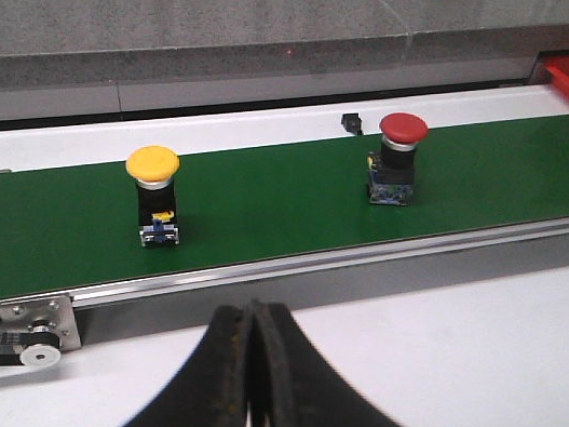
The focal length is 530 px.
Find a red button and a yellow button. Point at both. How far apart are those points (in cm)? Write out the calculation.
Red button: at (402, 128), depth ≈ 42.5 cm
Yellow button: at (152, 163), depth ≈ 38.8 cm
Offset across the image ≈ 19.6 cm
Depth offset = 42.5 − 38.8 = 3.7 cm
Straight-line distance = √(offset across the image² + depth offset²) = √(19.6² + 3.7²) = 19.9 cm
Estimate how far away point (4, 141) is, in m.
0.633
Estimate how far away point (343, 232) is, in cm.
44.0
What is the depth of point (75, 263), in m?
0.408
